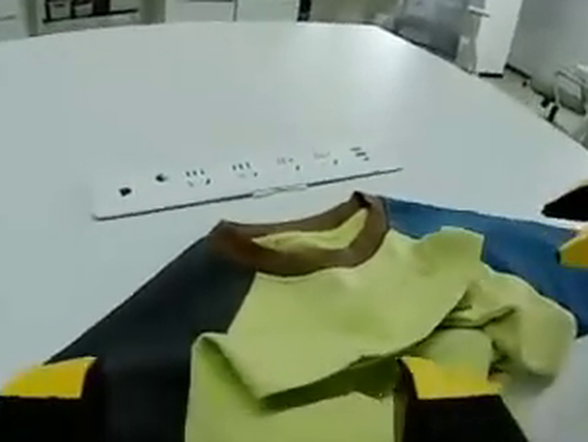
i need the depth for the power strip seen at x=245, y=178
13.8 inches

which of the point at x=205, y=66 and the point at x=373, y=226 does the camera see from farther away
the point at x=205, y=66

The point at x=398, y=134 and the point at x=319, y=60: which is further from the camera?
the point at x=319, y=60

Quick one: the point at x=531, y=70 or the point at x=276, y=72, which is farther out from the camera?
the point at x=531, y=70

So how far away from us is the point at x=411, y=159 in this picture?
16.8 inches

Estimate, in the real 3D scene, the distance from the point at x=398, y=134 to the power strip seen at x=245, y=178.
8.5 inches

